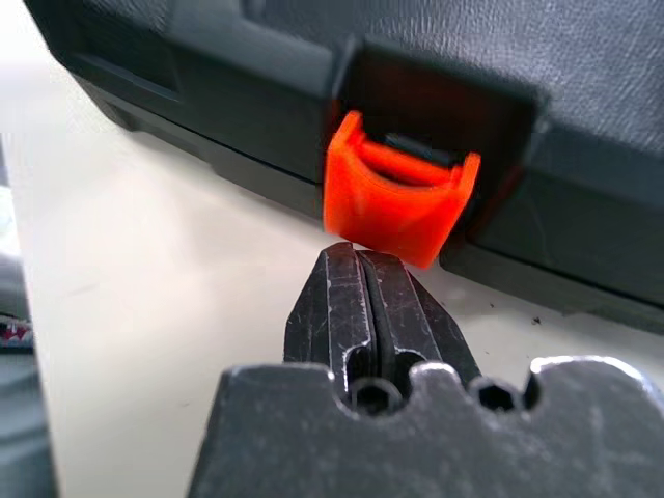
Q1. The spot at pixel [584, 272] closer than the spot at pixel [220, 436]? Yes or no?
A1. No

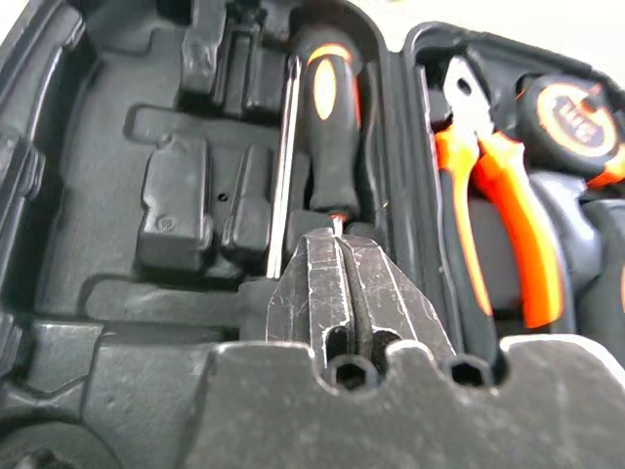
Q2. The spot at pixel [357, 66] closer than the spot at pixel [57, 78]? Yes or no?
A2. No

